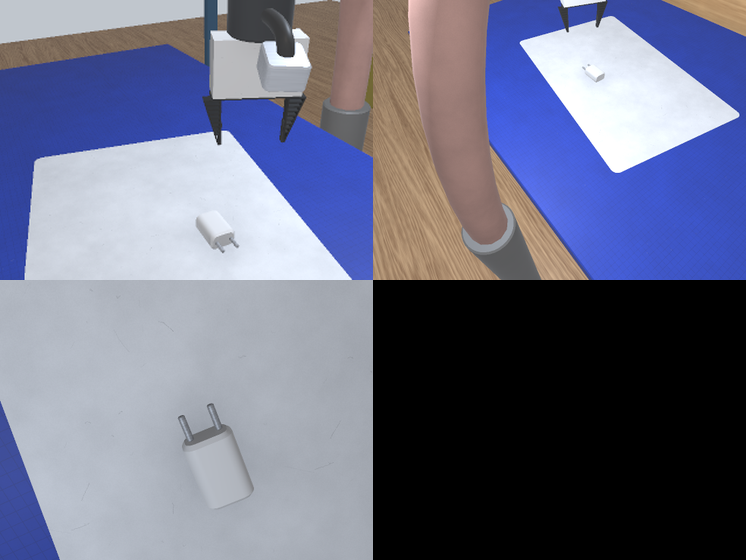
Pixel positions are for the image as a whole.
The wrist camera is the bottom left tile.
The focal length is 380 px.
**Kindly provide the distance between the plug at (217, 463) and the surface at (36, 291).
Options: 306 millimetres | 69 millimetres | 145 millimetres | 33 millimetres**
145 millimetres

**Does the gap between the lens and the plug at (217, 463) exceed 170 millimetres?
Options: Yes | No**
Yes

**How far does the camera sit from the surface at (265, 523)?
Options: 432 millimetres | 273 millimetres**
273 millimetres

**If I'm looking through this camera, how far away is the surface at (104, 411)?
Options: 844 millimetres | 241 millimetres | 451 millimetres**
241 millimetres

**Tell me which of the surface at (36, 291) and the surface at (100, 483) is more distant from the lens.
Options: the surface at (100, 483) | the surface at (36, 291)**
the surface at (100, 483)

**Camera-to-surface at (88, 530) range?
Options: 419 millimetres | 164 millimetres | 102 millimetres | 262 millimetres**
262 millimetres

